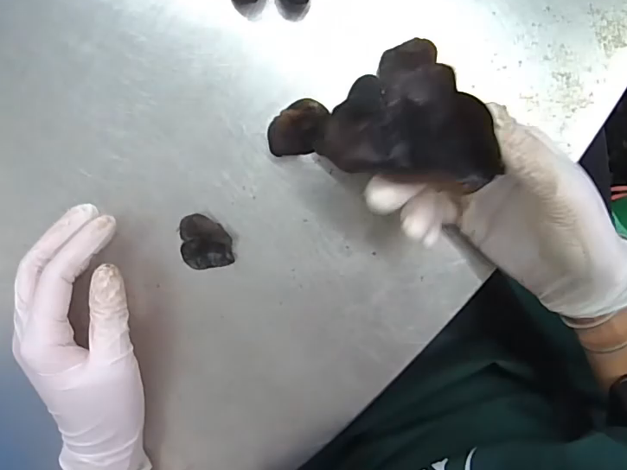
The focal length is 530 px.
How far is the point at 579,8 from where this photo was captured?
28.3 centimetres

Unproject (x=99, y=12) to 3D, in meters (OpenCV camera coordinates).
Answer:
(-0.125, -0.136, 0.282)

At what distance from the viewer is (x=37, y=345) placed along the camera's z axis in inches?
9.17

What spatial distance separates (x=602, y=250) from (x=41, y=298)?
0.881 feet

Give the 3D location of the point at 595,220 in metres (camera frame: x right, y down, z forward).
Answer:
(0.127, -0.005, 0.213)

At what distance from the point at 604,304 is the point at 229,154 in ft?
0.705

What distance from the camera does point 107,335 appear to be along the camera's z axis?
0.245 metres

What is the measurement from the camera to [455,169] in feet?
0.712

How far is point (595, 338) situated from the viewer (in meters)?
0.257

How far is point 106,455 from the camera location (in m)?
0.259

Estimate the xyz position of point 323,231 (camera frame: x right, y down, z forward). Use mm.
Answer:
(6, -2, 297)

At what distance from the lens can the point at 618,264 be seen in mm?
224

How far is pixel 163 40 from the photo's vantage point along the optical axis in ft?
0.935

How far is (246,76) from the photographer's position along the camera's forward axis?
288mm
